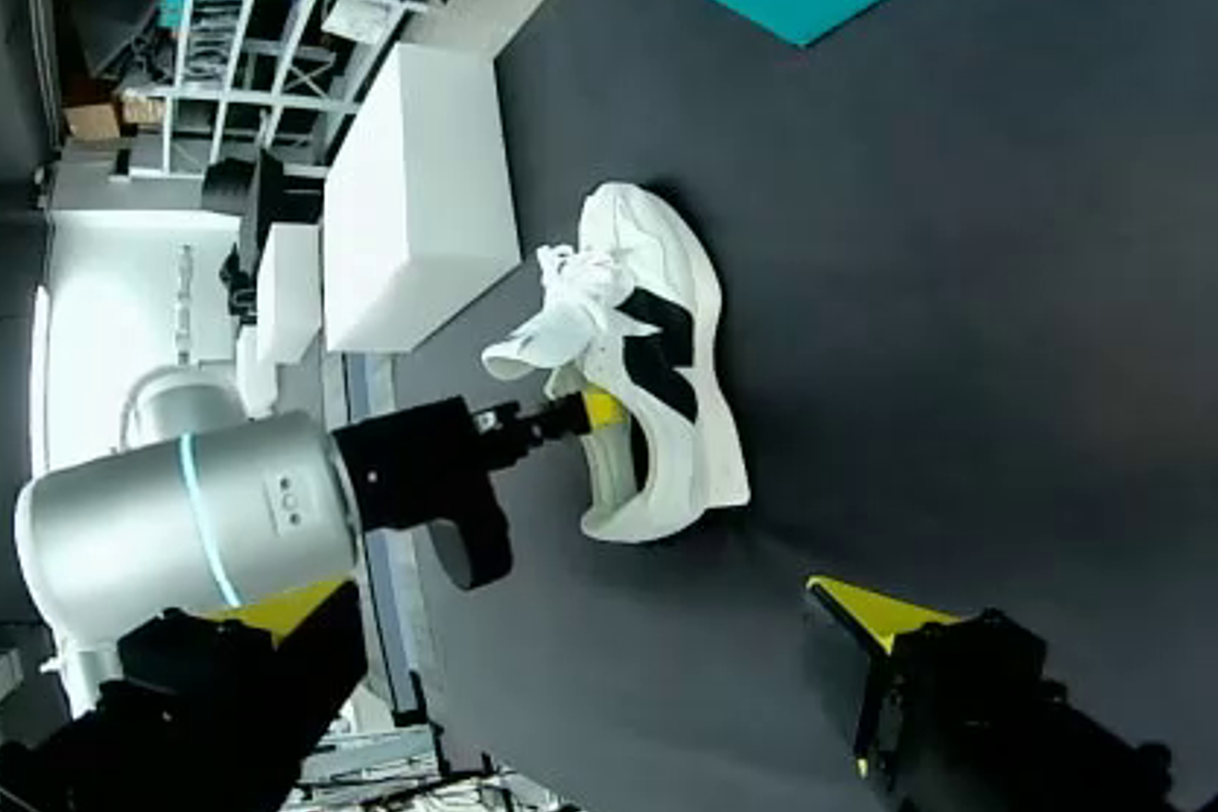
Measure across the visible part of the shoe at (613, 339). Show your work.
Physical size ~ 23.2 cm
Edges: (558, 247), (715, 507)
Size in pixels = sqrt((715 - 558)**2 + (507 - 247)**2) = 304 px
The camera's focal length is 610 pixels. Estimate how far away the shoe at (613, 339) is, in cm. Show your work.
Distance = focal length * physical size / size in pixels = 610 * 23.2 / 304 = 46.6 cm
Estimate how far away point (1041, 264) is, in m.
0.268
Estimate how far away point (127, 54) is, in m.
2.594
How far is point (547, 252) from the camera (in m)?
0.494
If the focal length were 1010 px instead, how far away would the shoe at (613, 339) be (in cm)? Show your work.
Distance = focal length * physical size / size in pixels = 1010 * 23.2 / 304 = 77.1 cm
